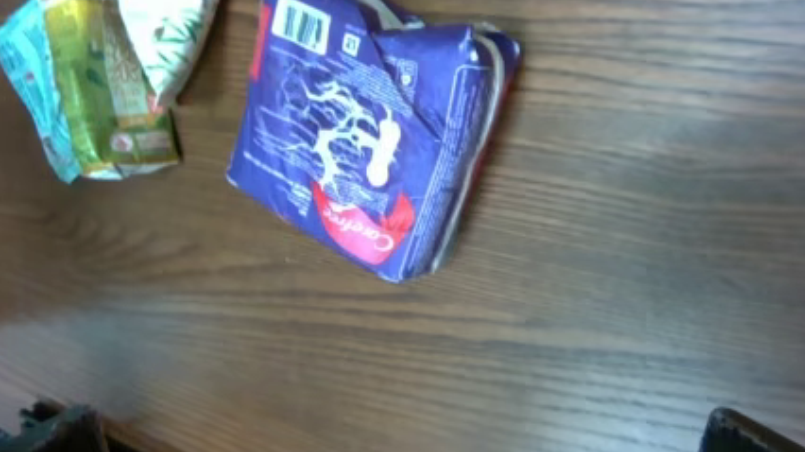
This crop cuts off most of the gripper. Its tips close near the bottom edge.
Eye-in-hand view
Where does the barcode label at [301, 21] sit, left or right, with respect to the gripper?
Left, that's it.
Please give the three-axis offset from the jaws to the purple packet. Report lengths in m.
About 0.011 m to the left, 0.011 m up and 0.199 m forward.
how far do I still have to push forward to be even with the barcode label at [301, 21]
Report lengths in m.
Still 0.228 m.
